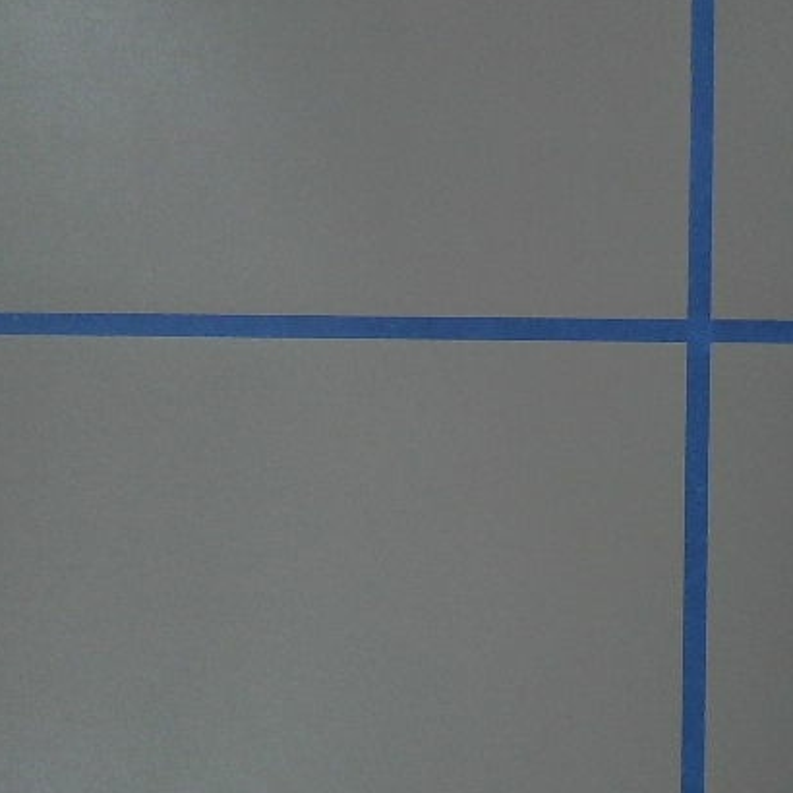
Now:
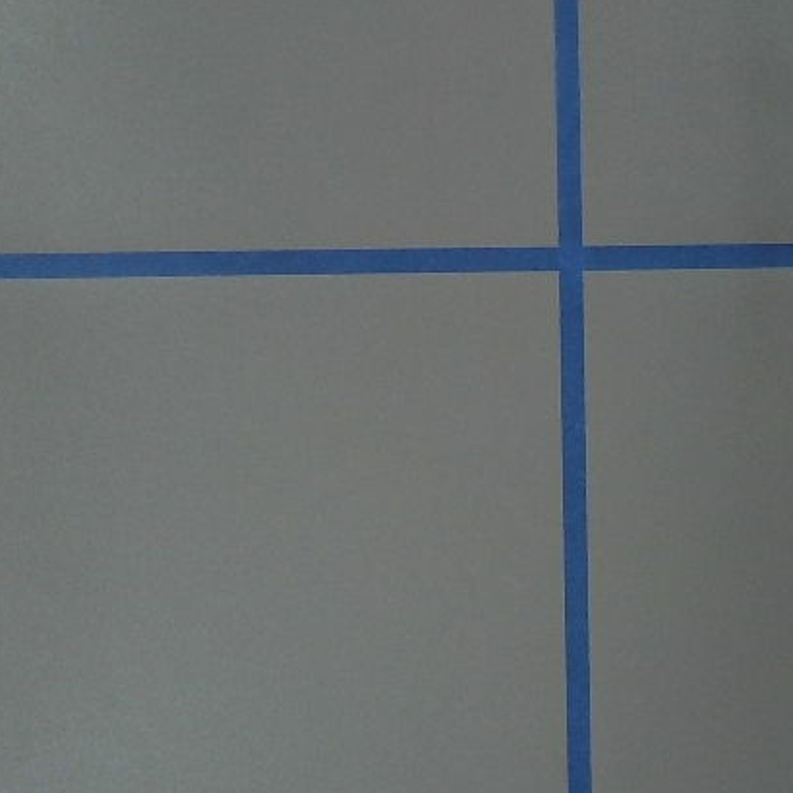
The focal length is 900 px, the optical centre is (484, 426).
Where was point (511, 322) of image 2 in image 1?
[639, 389]
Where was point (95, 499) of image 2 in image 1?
[247, 541]
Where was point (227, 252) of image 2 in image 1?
[377, 317]
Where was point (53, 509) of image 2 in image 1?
[208, 548]
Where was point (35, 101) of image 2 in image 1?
[213, 178]
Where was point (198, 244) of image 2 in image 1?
[351, 309]
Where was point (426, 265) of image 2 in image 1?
[560, 334]
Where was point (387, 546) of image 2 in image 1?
[514, 598]
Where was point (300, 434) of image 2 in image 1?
[437, 488]
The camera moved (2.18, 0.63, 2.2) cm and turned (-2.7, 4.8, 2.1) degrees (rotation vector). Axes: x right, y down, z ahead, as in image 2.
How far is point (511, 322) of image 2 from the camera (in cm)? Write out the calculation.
Same point in image 1: (639, 389)
Lens distortion: small
Without the rotation = (639, 389) rotated by (2.7, -4.8, -2.1) degrees = (560, 343)
Shift in x = 560 − 511 = 49 px
Pixels from centre = 560 − 484 = 76 px
Depth = (focal length × move right − pixels from centre × move ahead) ÷ shift = (900 × 2.18 − 76 × 2.2) ÷ 49 = (1962 − 167.2) ÷ 49 = 1794.8 ÷ 49 = 36.6 cm
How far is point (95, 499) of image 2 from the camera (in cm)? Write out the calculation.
Same point in image 1: (247, 541)
Lens distortion: small
Without the rotation = (247, 541) rotated by (2.7, -4.8, -2.1) degrees = (170, 511)
Shift in x = 170 − 95 = 75 px
Pixels from centre = 170 − 484 = -314 px
Depth = (focal length × move right − pixels from centre × move ahead) ÷ shift = (900 × 2.18 − (-314) × 2.2) ÷ 75 = (1962 − (-690.8)) ÷ 75 = 2652.8 ÷ 75 = 35.4 cm
